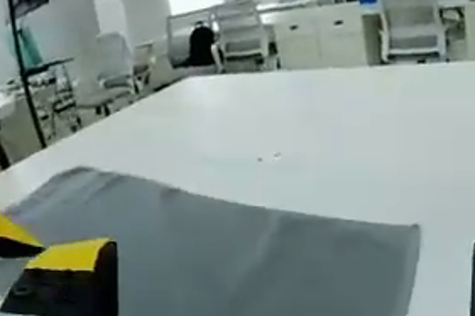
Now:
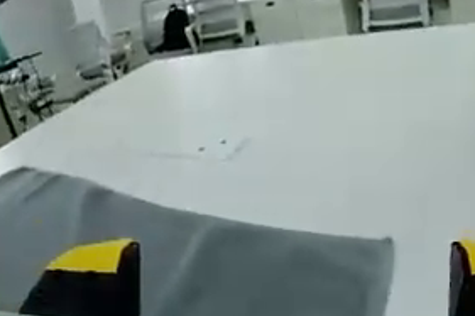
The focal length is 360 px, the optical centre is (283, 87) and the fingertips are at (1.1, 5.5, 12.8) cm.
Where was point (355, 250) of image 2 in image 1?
[389, 233]
